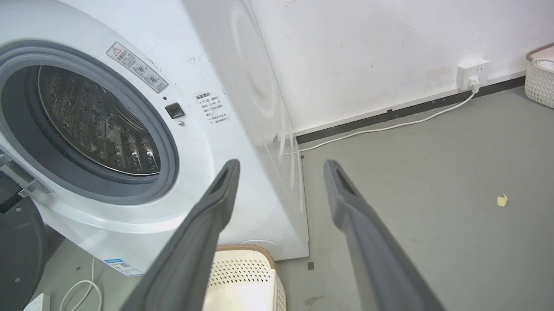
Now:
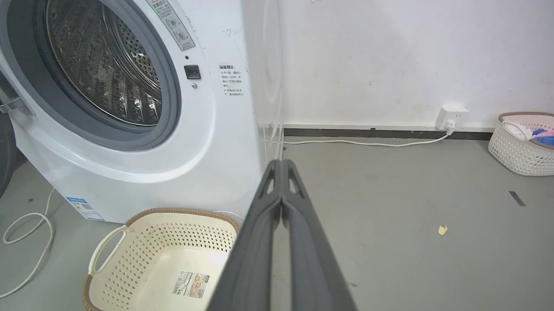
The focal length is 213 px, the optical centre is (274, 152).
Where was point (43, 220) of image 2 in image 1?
[91, 286]
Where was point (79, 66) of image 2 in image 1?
[86, 135]
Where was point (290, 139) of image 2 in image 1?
[305, 145]
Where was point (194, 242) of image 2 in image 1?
[233, 279]
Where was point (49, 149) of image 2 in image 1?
[75, 220]
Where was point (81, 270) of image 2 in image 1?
out of view
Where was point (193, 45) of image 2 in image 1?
[166, 84]
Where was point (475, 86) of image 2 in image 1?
[488, 32]
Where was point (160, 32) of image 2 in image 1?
[133, 82]
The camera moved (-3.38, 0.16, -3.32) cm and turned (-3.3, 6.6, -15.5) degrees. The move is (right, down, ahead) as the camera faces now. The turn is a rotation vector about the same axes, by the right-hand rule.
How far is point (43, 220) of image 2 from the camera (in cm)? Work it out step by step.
In image 1: (91, 286)
Lens distortion: too large to triangulate
Estimated depth: about 69.4 cm
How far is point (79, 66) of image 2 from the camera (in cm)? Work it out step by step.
In image 1: (86, 135)
Lens distortion: too large to triangulate
Estimated depth: about 51.4 cm
